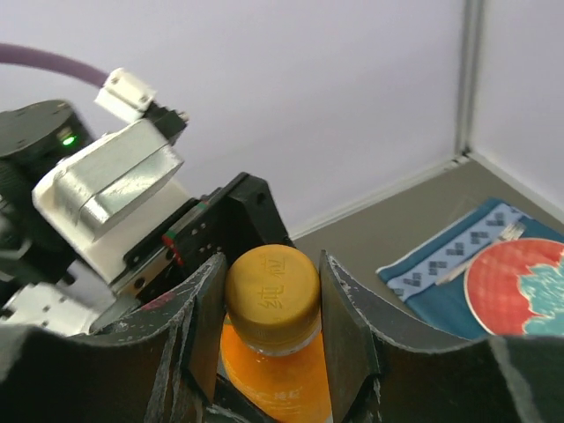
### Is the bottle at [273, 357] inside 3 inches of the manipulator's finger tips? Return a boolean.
true

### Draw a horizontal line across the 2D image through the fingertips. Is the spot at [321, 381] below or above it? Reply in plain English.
The spot at [321, 381] appears below the fingertips in the 2D image.

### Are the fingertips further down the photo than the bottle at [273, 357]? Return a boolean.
False.

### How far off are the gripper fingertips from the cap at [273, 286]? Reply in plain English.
From the fingertips, the distance to the cap at [273, 286] comes to 0.015 meters.

